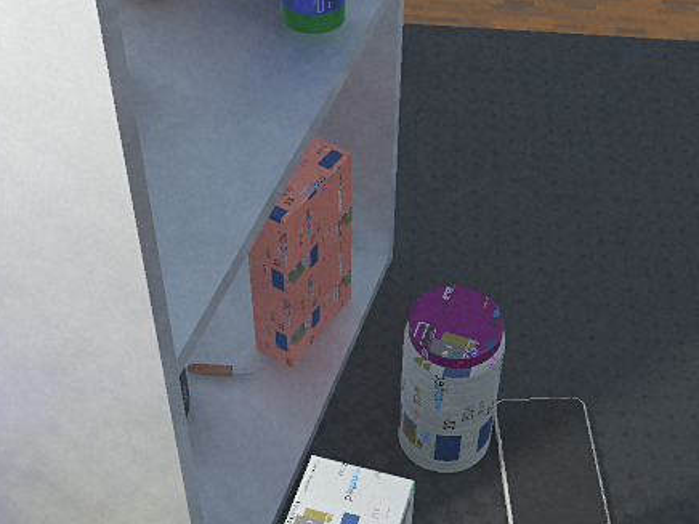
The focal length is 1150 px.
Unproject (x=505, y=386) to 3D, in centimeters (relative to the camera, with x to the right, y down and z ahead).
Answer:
(13.3, 10.6, 96.8)

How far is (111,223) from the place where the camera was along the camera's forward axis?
1.642 feet

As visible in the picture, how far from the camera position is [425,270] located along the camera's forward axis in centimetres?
106.0

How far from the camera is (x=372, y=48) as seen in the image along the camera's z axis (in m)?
0.888

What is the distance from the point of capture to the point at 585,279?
3.450 ft

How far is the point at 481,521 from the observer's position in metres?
0.880

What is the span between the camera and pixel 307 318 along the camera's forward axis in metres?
0.949

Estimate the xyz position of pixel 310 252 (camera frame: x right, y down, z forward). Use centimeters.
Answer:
(-3.0, -0.8, 90.1)

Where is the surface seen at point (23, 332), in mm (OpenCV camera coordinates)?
(-159, 34, 584)

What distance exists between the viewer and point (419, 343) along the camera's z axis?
0.813 meters

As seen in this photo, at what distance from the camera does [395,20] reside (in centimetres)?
86.2

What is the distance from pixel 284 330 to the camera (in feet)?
3.065
